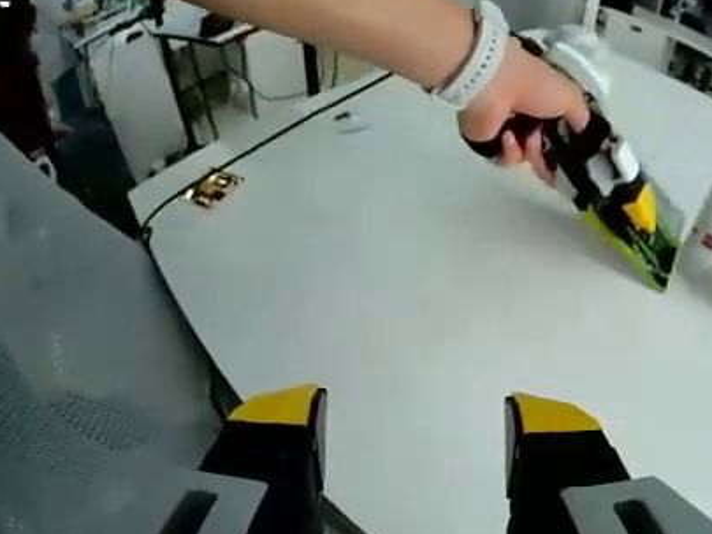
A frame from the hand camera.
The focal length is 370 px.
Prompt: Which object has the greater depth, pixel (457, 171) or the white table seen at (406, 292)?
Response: pixel (457, 171)

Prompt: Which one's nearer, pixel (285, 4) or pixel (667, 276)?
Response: pixel (285, 4)

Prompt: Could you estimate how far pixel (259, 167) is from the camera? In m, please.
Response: approx. 0.426 meters

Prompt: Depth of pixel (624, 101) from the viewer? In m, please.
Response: approx. 0.519 meters

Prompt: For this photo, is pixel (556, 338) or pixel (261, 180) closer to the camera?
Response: pixel (556, 338)

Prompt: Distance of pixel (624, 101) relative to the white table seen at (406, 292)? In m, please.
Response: approx. 0.613 meters

